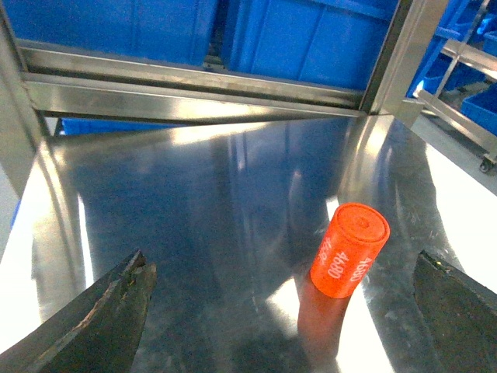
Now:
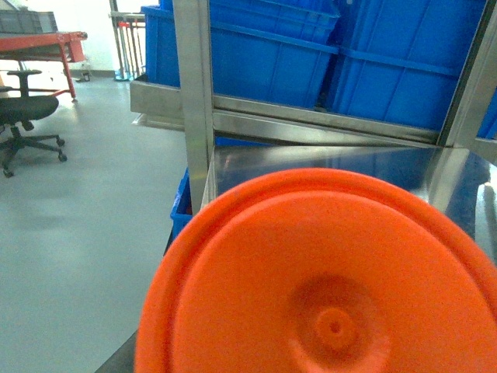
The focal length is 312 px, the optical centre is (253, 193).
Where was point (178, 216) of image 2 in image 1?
hidden
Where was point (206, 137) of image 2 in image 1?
[25, 125]
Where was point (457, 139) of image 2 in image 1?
[384, 102]
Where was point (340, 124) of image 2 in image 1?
[242, 89]
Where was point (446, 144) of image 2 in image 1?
[371, 111]
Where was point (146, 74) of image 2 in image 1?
out of view
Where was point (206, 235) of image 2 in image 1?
moved
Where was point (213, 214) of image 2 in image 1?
moved
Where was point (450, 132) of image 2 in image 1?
[377, 93]
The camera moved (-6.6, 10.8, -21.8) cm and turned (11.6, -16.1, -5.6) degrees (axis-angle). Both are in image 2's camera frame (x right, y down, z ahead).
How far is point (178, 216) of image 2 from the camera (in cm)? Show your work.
Same point in image 1: hidden, so can't triangulate
Depth by eye ≈ 95.0 cm
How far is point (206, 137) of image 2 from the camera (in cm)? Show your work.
Same point in image 1: (25, 125)
Lens distortion: small
Corrected for the turn = (25, 125) rotated by (-11.6, 16.1, 5.6) degrees = (146, 180)
Shift in x = 146 - 206 = -60 px
Pixels from centre = 146 - 253 = -107 px
Depth = (focal length × move right - pixels from centre × move ahead) / shift = (312 × (-6.6) - (-107) × (-21.8)) / (-60) = (-2059.2 - 2332.6) / (-60) = -4391.8 / (-60) = 73.2 cm
